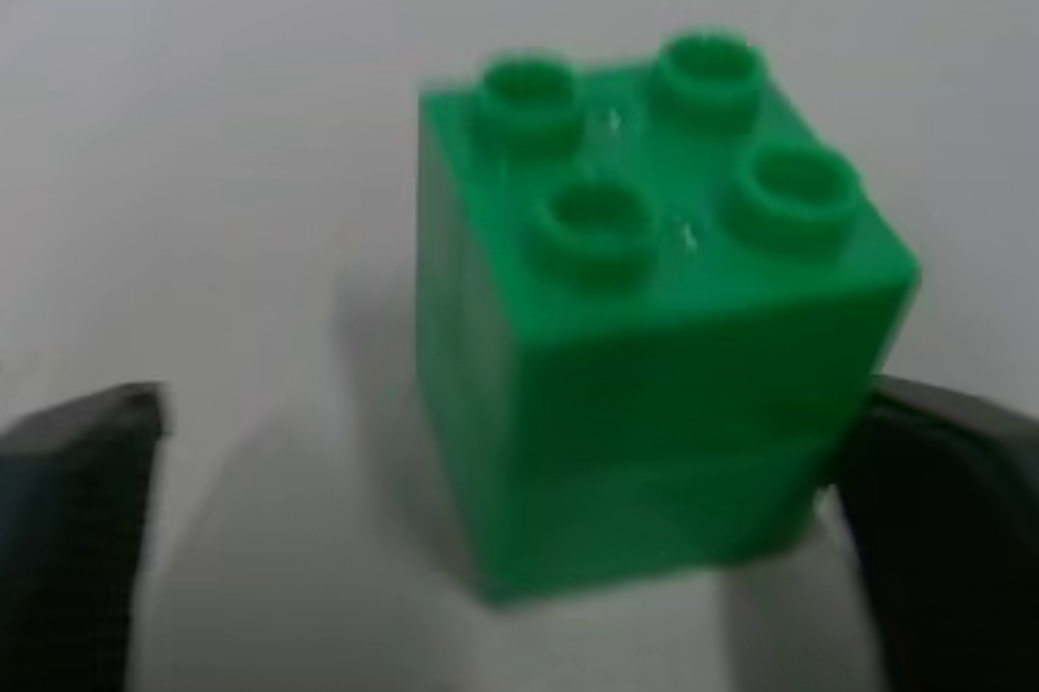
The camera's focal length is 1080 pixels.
the green cube at pixel (657, 313) grip opening: 45 mm
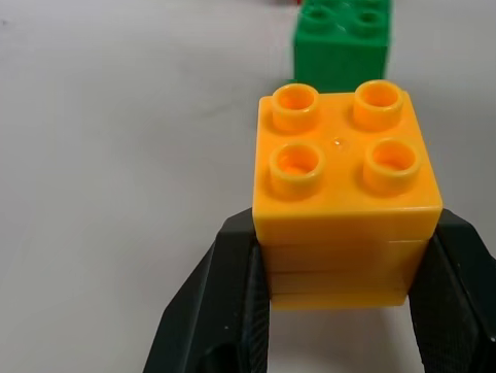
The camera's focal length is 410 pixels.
the orange-yellow cube at pixel (344, 196) grip opening: 33 mm
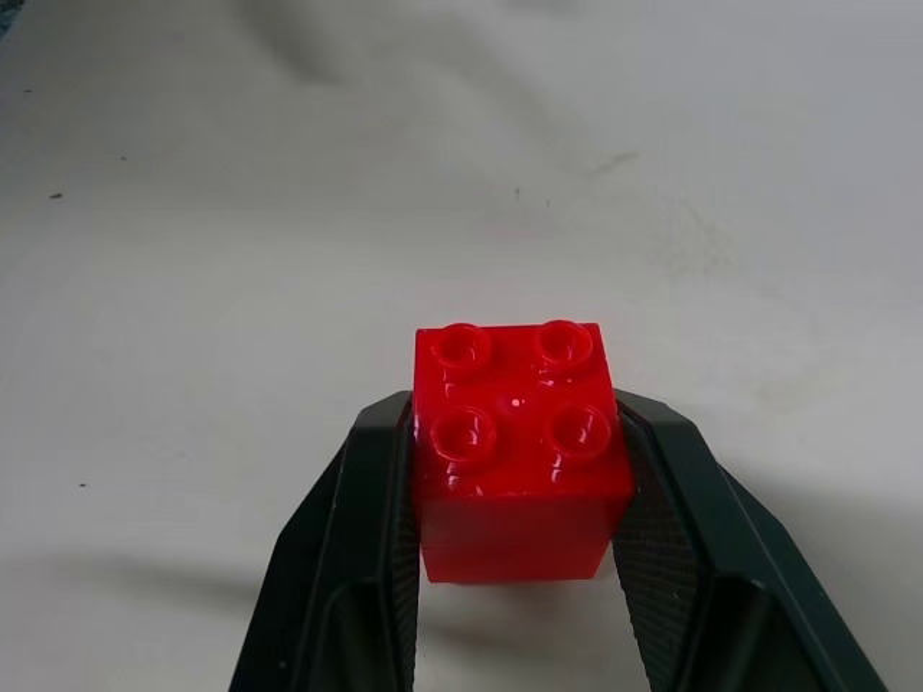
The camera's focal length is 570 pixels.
the red cube at pixel (518, 449) grip opening: 28 mm
